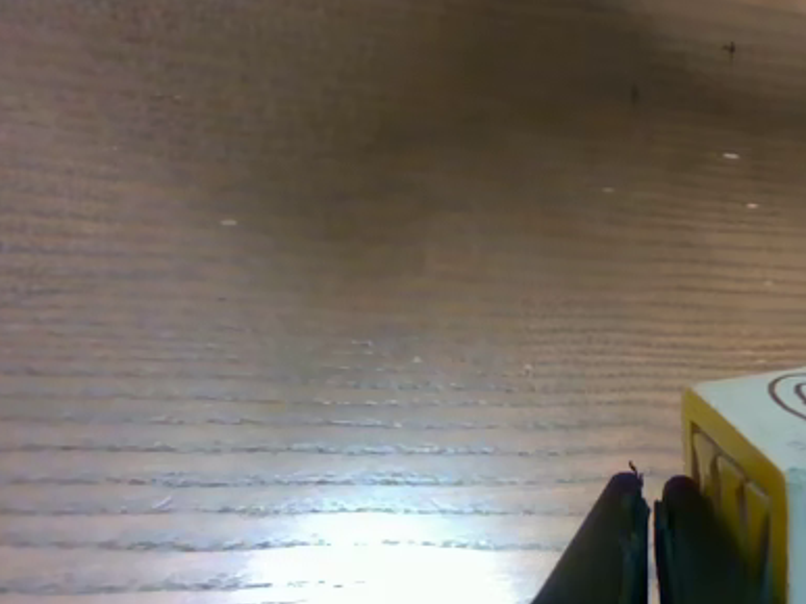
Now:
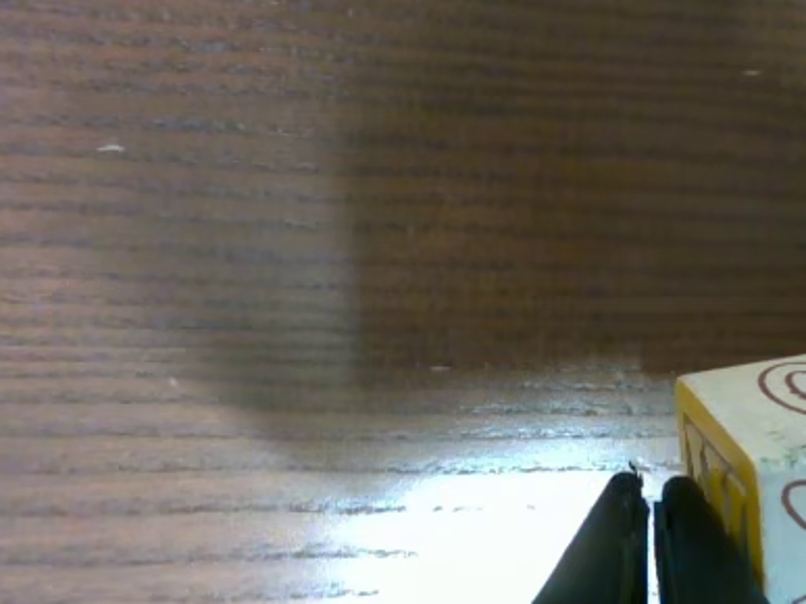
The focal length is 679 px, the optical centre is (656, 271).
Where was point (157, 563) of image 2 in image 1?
[226, 486]
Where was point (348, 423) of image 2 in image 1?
[358, 395]
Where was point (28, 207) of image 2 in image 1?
[176, 256]
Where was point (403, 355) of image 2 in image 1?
[395, 351]
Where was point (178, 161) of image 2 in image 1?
[268, 232]
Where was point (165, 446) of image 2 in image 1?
[241, 407]
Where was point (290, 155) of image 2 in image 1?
[335, 230]
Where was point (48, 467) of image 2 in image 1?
[166, 419]
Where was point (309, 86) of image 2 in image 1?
[350, 191]
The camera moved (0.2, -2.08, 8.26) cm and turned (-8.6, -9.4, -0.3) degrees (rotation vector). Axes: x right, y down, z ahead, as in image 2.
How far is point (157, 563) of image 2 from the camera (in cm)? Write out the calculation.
In image 1: (226, 486)
Lens distortion: too large to triangulate
Estimated depth ≈ 10.9 cm
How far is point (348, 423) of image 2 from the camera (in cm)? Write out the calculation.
In image 1: (358, 395)
Lens distortion: small
Corrected for the turn = (358, 395) rotated by (8.6, 9.4, 0.3) degrees = (486, 286)
Disparity in x = 486 - 348 = 138 px
Pixels from centre = 486 - 656 = -170 px
Depth = (focal length * move right - pixels from centre * move ahead) / disparity = (679 * 0.2 - (-170) * 8.26) / 138 = (135.8 - (-1404.2)) / 138 = 1540 / 138 = 11.2 cm
